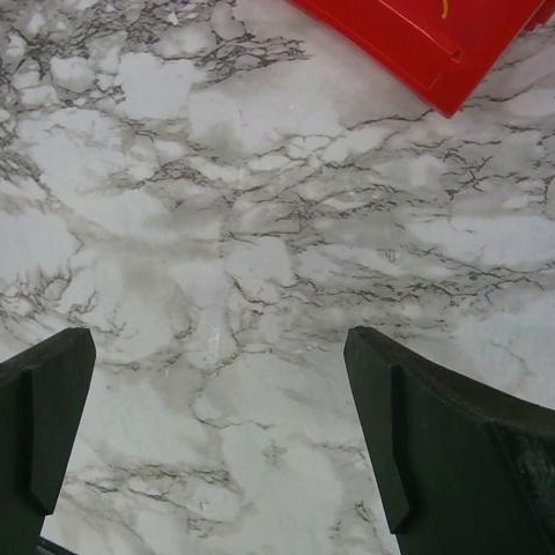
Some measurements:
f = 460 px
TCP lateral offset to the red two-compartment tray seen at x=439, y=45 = 3.6 inches to the right
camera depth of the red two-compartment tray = 7.3 inches
